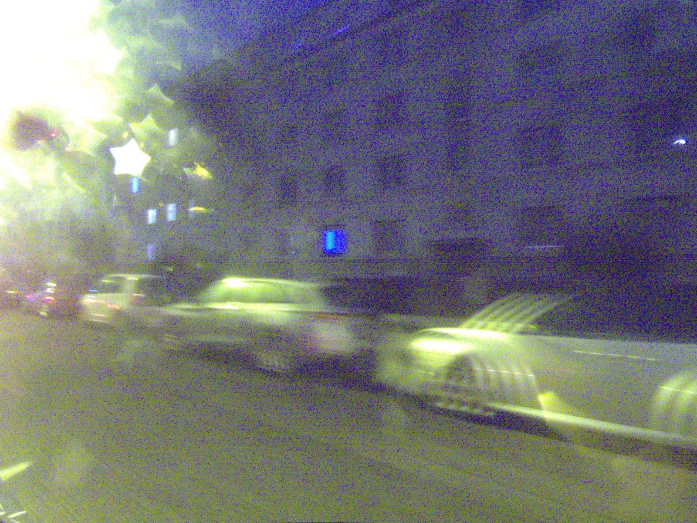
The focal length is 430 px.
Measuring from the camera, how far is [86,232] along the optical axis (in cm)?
7073

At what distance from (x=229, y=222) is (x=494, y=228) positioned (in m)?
18.0

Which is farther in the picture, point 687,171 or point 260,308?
point 687,171

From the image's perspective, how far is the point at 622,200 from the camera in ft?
50.0

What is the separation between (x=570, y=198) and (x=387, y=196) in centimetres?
812

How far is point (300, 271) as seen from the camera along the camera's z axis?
80.8 feet

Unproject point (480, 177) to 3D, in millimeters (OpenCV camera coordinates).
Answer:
(5494, -3399, 18477)

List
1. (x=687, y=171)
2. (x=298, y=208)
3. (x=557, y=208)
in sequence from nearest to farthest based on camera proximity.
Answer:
(x=687, y=171) → (x=557, y=208) → (x=298, y=208)

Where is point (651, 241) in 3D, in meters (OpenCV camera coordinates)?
(7.33, -0.46, 10.93)

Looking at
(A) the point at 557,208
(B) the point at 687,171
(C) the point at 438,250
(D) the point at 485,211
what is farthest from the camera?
(C) the point at 438,250

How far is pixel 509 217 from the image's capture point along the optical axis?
690 inches

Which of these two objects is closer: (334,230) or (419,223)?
(419,223)

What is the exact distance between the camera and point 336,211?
23076 millimetres

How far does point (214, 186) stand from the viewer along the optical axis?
100 ft

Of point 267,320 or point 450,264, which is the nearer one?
point 267,320

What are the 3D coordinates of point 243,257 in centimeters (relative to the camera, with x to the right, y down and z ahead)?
(-690, -25, 2826)

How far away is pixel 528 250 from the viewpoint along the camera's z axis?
56.5 feet

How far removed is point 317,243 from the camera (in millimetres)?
23878

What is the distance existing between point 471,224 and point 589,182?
737 cm

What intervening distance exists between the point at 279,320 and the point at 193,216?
1115 inches

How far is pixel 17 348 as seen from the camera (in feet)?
27.6

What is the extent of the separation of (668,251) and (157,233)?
111ft

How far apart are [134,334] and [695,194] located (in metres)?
16.6
